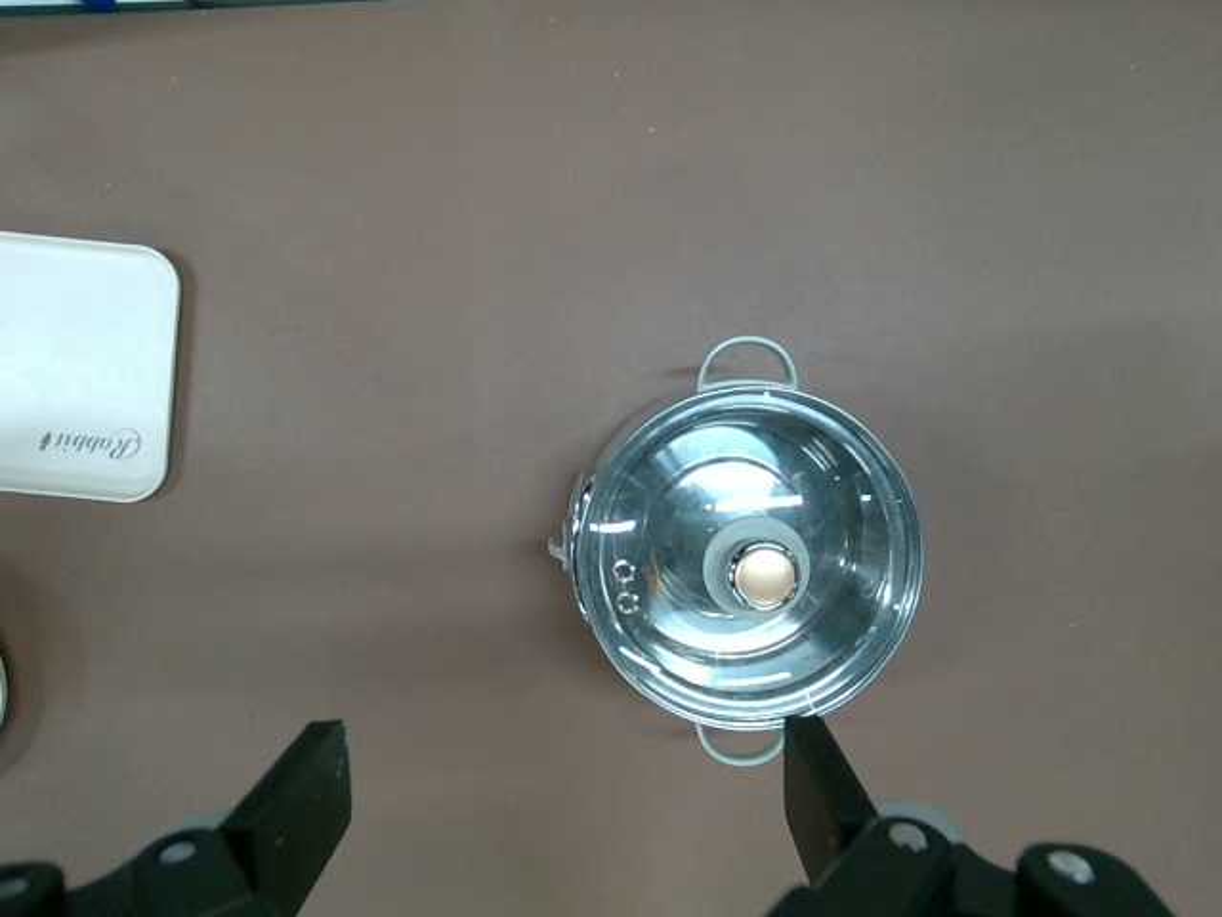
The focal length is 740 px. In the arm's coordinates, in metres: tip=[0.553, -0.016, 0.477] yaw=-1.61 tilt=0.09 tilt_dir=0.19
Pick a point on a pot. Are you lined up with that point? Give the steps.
Pot: at (736, 545)
Going straight down, the gripper lands at: (606, 529)
Offset right in the picture ~ 0.083 m
Offset up in the picture ~ -0.004 m
Picture right, in the arm's axes = (cos(yaw), sin(yaw)) = (cos(-1.61), sin(-1.61)) = (-0.039, -0.999)
Picture up, in the arm's axes = (-sin(yaw), cos(yaw)) = (0.999, -0.039)
Move = offset right * picture right + offset up * picture up = 0.083 * (-0.039, -0.999) + (-0.004) * (0.999, -0.039) = (-0.007, -0.083) m
Goal = tip + move = (0.553, -0.016) + (-0.007, -0.083) = (0.546, -0.099) m
Distance to move = sqrt((-0.007)**2 + (-0.083)**2) = 0.083 m
Lined up (within 0.02 m)? 0.083 >= 0.02, so no
